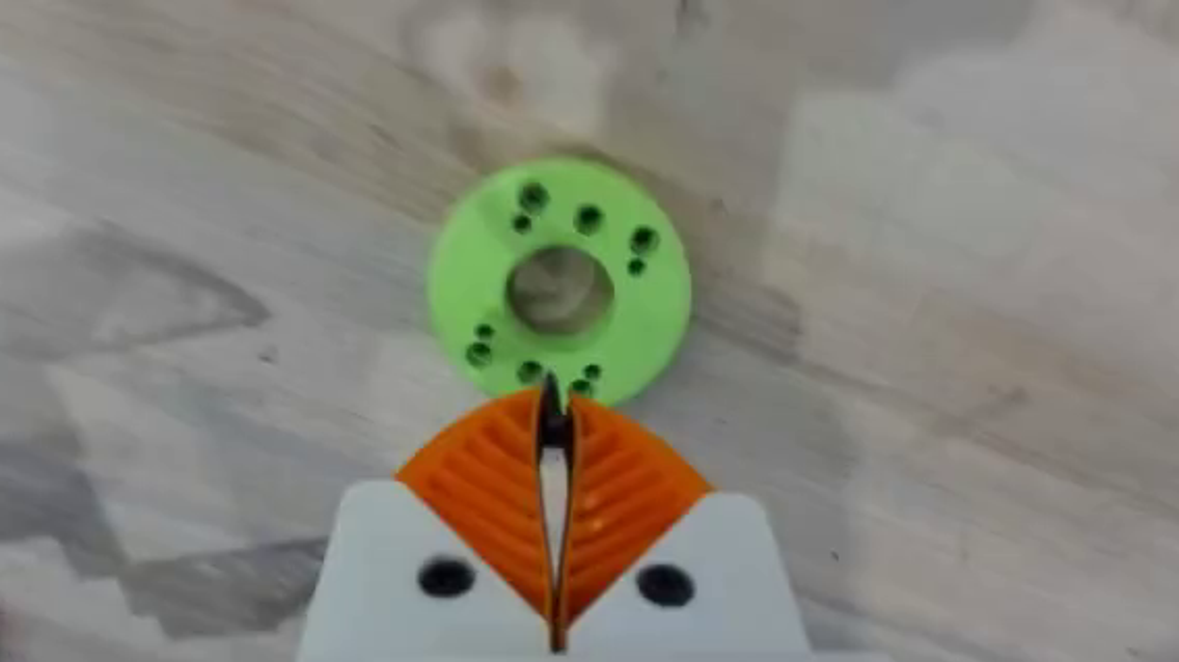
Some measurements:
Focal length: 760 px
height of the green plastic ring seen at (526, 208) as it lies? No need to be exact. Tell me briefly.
It stands 2 centimetres high.
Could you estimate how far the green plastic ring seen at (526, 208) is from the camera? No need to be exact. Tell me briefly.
25 centimetres.
